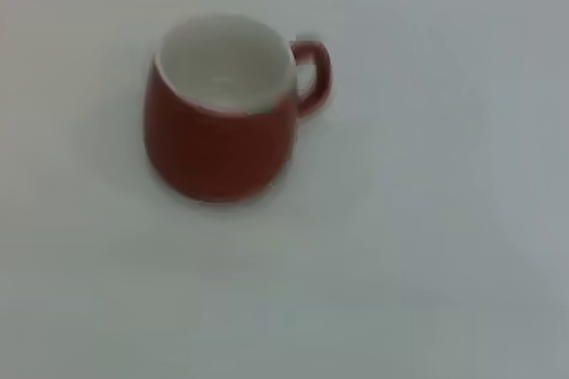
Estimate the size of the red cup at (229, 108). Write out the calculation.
Physical size ≈ 11.4 cm
Edges: (199, 200), (259, 23)
Size in pixels = √((259 - 199)² + (200 - 23)²) = 187 px
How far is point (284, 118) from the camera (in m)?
0.539
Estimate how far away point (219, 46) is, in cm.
57.3
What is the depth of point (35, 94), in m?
0.604
